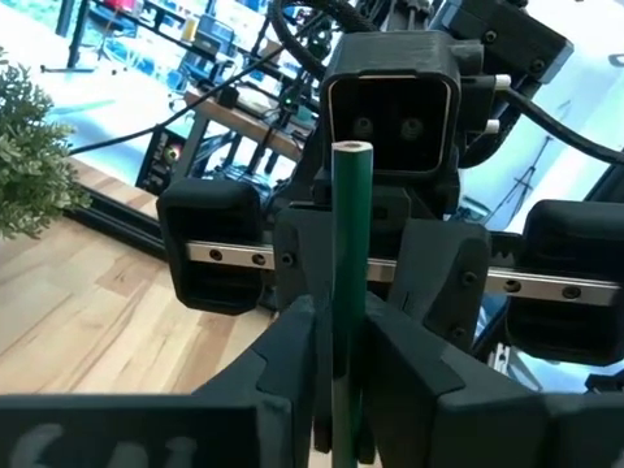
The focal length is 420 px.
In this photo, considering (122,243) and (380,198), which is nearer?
(380,198)

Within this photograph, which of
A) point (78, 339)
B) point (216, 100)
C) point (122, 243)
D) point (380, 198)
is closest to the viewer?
point (380, 198)

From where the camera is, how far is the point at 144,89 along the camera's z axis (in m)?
3.744

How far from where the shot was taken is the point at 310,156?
56.3 cm

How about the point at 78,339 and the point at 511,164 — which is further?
the point at 511,164

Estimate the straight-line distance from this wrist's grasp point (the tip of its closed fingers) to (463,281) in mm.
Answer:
59

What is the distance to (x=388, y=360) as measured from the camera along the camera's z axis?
7.7 cm

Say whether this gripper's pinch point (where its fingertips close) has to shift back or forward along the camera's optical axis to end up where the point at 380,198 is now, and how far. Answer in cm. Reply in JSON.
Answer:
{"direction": "forward", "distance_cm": 5.6}

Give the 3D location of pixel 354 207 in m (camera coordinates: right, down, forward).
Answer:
(0.008, -0.005, 0.080)

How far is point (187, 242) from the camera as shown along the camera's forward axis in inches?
7.22

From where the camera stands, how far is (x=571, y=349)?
16.7cm

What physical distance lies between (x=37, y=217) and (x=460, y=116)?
36.0cm

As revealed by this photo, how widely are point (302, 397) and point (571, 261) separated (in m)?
0.133

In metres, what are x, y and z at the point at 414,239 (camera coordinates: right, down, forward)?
(0.035, 0.002, 0.148)

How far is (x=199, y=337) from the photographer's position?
19.75 inches

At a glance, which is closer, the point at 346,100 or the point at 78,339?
the point at 346,100

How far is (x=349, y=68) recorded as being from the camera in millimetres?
150

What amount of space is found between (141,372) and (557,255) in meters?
0.390

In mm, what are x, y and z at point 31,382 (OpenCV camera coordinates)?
(-242, 129, 350)

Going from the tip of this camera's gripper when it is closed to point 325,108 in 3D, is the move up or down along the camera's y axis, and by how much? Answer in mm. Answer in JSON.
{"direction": "up", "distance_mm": 68}

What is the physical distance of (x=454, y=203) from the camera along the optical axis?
174mm

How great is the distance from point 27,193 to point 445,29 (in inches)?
13.71

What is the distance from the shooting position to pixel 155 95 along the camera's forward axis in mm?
3732

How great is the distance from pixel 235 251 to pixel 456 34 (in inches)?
5.66

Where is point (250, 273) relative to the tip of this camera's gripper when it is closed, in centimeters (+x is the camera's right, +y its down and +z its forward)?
(-3.4, -0.2, 8.5)

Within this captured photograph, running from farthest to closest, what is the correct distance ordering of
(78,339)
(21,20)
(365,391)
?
(21,20) > (78,339) > (365,391)

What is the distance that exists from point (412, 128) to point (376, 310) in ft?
0.299
